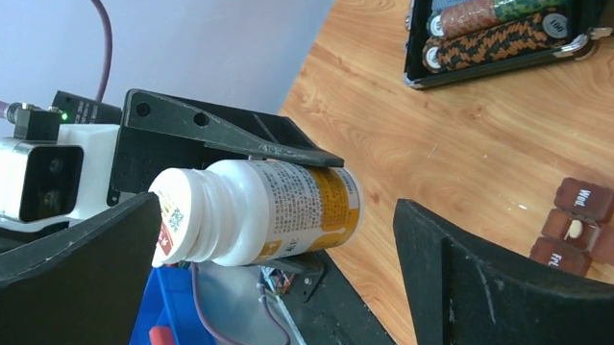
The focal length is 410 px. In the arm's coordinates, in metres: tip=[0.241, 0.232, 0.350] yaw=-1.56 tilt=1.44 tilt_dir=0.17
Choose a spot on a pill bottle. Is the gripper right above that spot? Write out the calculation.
Pill bottle: at (252, 210)
Spot straight below the gripper: (608, 296)
Offset right in the picture ≈ -0.028 m
Offset up in the picture ≈ 0.006 m
Picture right, in the arm's axes = (cos(yaw), sin(yaw)) = (cos(-1.56), sin(-1.56)) = (0.011, -1.000)
Picture up, in the arm's axes = (-sin(yaw), cos(yaw)) = (1.000, 0.011)
Move = offset right * picture right + offset up * picture up = -0.028 * (0.011, -1.000) + 0.006 * (1.000, 0.011) = (0.006, 0.028) m
Target = tip + move = (0.241, 0.232) + (0.006, 0.028) = (0.247, 0.260) m
Length of the move = sqrt(0.006^2 + 0.028^2) = 0.029 m
Lined up (within 0.02 m)? 0.029 >= 0.02, so no
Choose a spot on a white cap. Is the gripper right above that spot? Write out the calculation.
White cap: at (175, 186)
Spot straight below the gripper: (608, 296)
Offset right in the picture ≈ -0.040 m
Offset up in the picture ≈ 0.013 m
Picture right, in the arm's axes = (cos(yaw), sin(yaw)) = (cos(-1.56), sin(-1.56)) = (0.011, -1.000)
Picture up, in the arm's axes = (-sin(yaw), cos(yaw)) = (1.000, 0.011)
Move = offset right * picture right + offset up * picture up = -0.040 * (0.011, -1.000) + 0.013 * (1.000, 0.011) = (0.013, 0.040) m
Target = tip + move = (0.241, 0.232) + (0.013, 0.040) = (0.254, 0.272) m
Length of the move = sqrt(0.013^2 + 0.040^2) = 0.042 m
Lined up (within 0.02 m)? 0.042 >= 0.02, so no
